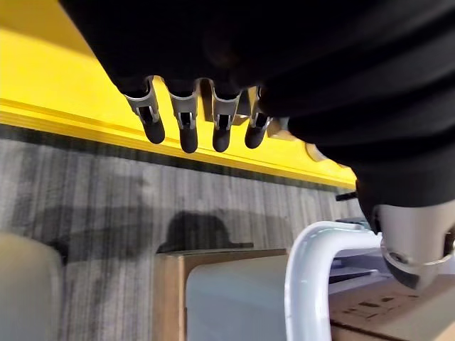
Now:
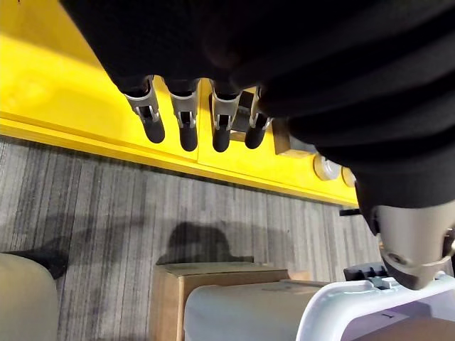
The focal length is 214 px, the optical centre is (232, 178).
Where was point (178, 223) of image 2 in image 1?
[176, 212]
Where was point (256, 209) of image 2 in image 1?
[253, 197]
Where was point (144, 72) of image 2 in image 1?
on the gripper
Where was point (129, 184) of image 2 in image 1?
[125, 175]
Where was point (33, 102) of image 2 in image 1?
[27, 89]
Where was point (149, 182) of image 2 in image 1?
[145, 172]
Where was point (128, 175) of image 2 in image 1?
[124, 167]
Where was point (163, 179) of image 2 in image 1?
[159, 169]
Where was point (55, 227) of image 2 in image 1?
[54, 219]
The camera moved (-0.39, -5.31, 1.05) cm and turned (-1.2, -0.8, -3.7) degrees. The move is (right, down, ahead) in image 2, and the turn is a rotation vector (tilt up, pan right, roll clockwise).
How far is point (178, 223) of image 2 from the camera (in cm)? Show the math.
Same point in image 1: (176, 212)
Lens distortion: small
Without the rotation = (176, 212) rotated by (1.2, 0.8, 3.7) degrees = (177, 204)
Shift in y = 204 - 223 = -19 px
Pixels from centre = 204 - 178 = 26 px
Depth = (focal length * move down - pixels from centre * move ahead) / shift = (214 * (-5.31) - 26 * 1.05) / (-19) = (-1136.34 - 27.3) / (-19) = -1163.64 / (-19) = 61.2 cm
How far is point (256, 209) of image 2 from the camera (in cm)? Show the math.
Same point in image 1: (253, 197)
Lens distortion: small
Without the rotation = (253, 197) rotated by (1.2, 0.8, 3.7) degrees = (255, 194)
Shift in y = 194 - 209 = -15 px
Pixels from centre = 194 - 178 = 16 px
Depth = (focal length * move down - pixels from centre * move ahead) / shift = (214 * (-5.31) - 16 * 1.05) / (-15) = (-1136.34 - 16.8) / (-15) = -1153.14 / (-15) = 76.9 cm
